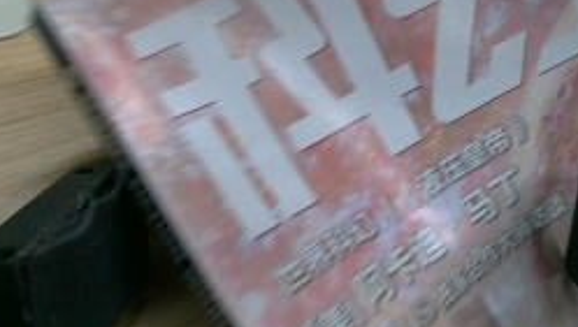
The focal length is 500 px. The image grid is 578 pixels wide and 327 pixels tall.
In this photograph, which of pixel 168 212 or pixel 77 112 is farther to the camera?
pixel 77 112

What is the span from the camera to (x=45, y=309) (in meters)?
0.062

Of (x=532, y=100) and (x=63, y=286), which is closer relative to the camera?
(x=63, y=286)

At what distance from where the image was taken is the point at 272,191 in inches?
3.38

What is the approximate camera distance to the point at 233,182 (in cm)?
8.4

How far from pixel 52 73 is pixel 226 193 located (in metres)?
0.062

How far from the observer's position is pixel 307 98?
0.287ft

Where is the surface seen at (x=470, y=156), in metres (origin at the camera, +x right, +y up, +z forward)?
(0.034, 0.001, 0.093)

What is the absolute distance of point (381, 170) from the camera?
8.9 cm

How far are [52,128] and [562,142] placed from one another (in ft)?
0.349

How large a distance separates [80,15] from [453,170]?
0.070 metres

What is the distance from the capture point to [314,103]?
0.287ft

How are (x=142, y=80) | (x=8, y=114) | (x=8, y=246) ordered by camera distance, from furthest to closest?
1. (x=8, y=114)
2. (x=142, y=80)
3. (x=8, y=246)

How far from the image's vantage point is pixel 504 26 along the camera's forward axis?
92 mm

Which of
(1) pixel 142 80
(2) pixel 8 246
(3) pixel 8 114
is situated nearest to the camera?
(2) pixel 8 246

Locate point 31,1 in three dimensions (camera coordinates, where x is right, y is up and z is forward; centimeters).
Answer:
(-6.5, 4.1, 12.7)

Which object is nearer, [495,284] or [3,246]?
[3,246]

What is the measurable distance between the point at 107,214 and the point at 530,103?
7.9cm

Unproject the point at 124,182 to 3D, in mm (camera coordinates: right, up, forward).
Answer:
(-26, -3, 81)

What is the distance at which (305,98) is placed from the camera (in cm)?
8.7

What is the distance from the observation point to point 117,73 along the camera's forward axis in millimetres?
82

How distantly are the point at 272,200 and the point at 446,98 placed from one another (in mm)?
38
